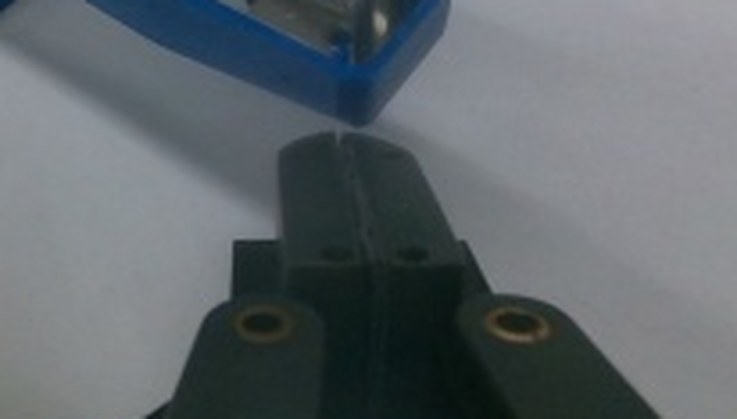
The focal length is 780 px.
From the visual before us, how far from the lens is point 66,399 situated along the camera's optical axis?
108mm

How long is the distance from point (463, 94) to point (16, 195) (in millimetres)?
78

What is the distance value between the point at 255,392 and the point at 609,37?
0.361 ft

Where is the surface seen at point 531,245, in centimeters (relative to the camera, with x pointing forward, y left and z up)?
(12.5, -2.4, -0.5)

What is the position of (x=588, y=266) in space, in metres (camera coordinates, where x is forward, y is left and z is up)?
(0.123, -0.033, -0.008)

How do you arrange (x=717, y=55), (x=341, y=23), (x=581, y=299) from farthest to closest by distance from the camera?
1. (x=717, y=55)
2. (x=581, y=299)
3. (x=341, y=23)

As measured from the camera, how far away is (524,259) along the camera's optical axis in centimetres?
12.3

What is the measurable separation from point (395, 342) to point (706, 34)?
0.334 feet

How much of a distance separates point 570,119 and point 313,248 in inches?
2.87

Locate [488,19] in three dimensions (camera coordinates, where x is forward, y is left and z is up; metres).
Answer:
(0.148, -0.022, 0.036)

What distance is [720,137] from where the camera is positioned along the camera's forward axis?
5.40 inches

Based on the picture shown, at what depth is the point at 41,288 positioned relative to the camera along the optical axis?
11.6cm

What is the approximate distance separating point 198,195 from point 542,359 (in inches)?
2.87

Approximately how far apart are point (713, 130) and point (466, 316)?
0.084m

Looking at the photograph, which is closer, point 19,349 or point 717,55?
point 19,349

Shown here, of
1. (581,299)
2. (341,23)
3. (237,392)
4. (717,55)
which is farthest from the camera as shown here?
(717,55)

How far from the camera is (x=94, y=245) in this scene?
12.0 cm

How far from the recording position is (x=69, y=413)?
0.107 metres

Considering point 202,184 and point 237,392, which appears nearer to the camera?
point 237,392

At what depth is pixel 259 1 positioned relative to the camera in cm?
10.2

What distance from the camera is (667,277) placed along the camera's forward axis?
123 mm

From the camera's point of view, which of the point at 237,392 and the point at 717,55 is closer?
the point at 237,392

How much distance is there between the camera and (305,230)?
0.082 metres
